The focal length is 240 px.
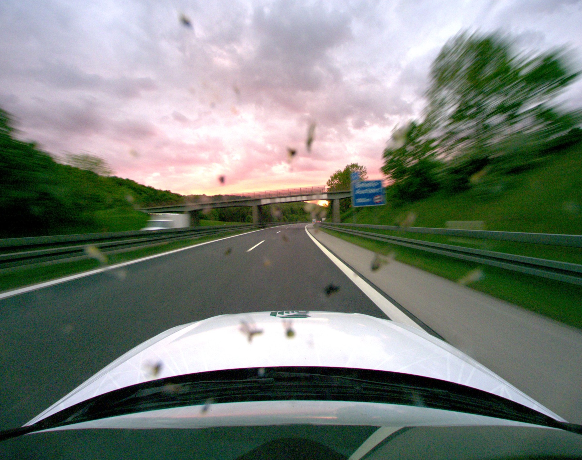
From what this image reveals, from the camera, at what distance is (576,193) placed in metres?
8.72

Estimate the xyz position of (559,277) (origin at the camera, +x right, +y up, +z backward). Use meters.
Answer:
(4.28, -0.74, -3.98)

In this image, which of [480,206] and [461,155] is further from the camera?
[461,155]

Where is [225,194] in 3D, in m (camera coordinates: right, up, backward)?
(-12.98, 6.91, -47.06)

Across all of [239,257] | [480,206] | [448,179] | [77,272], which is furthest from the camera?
[448,179]

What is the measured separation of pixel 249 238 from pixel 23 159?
22.0 meters

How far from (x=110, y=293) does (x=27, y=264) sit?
3282 millimetres

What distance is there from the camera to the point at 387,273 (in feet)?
22.8

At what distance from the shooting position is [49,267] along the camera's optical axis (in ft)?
25.3

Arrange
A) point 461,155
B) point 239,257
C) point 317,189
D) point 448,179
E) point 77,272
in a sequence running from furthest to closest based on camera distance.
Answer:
1. point 317,189
2. point 448,179
3. point 461,155
4. point 239,257
5. point 77,272

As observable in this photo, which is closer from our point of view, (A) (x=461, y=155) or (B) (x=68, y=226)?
(A) (x=461, y=155)

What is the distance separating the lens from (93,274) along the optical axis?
7.07 m

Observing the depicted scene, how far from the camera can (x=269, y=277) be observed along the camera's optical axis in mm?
6570

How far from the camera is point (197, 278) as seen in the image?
6599 millimetres

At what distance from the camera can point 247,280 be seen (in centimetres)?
637

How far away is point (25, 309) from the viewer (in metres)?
4.31

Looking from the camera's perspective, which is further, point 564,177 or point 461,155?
point 461,155

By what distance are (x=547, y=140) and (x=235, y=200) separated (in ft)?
136

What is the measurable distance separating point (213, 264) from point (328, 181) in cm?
7283

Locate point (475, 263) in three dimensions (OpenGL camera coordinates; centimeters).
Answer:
(473, -84, -636)

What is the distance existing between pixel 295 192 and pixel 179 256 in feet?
118

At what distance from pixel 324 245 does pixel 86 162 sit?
103ft

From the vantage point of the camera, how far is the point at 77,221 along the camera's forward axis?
30.5m
